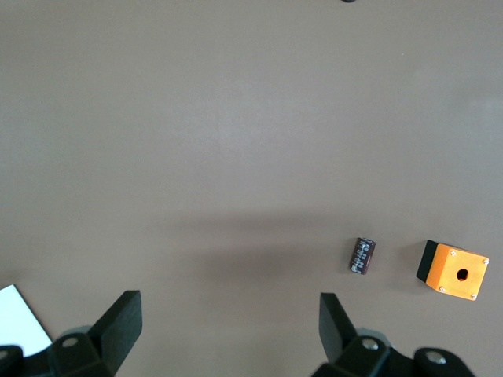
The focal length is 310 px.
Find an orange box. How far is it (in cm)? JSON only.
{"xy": [449, 269], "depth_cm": 51.2}
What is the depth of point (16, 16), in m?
0.512
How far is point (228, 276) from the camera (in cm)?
56.4
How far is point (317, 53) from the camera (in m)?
0.530
